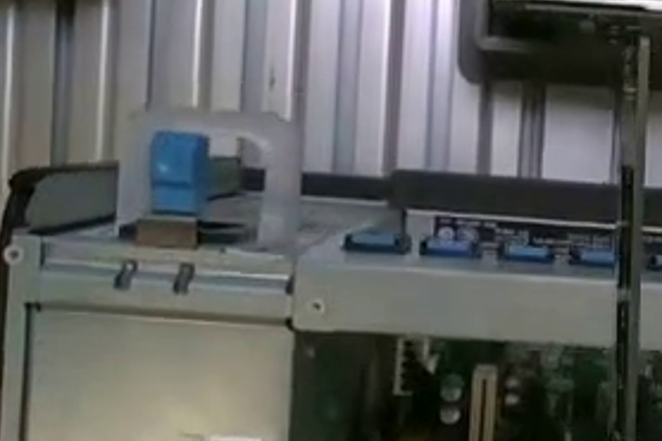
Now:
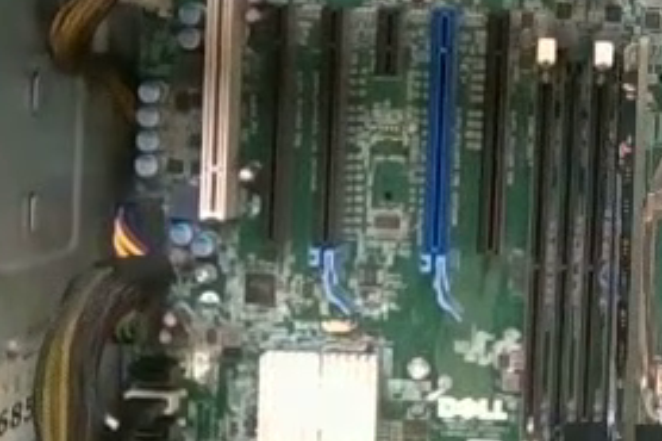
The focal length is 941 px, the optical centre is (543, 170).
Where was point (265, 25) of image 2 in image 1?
[518, 399]
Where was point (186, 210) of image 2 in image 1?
out of view
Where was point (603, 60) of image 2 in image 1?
out of view
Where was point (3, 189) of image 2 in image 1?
out of view
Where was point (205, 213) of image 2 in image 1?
out of view
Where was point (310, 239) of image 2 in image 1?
out of view
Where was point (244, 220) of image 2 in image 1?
out of view
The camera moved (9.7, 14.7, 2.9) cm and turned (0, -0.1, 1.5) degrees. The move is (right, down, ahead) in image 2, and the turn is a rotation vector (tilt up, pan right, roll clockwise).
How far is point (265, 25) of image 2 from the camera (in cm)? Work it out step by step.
Same point in image 1: (518, 399)
Lens distortion: small
Corrected for the turn = (518, 399) rotated by (0, 0.1, -1.5) degrees = (526, 400)
Shift in y = 400 - 25 = 375 px
Pixels from centre = 400 - 170 = 230 px
Depth = (focal length * move down - pixels from centre * move ahead) / shift = (941 * 14.7 - 230 * 2.9) / 375 = (13832.7 - 667) / 375 = 13165.7 / 375 = 35.1 cm
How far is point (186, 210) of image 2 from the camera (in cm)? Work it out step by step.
Same point in image 1: out of view, so can't triangulate
Depth by eye ≈ 35.2 cm
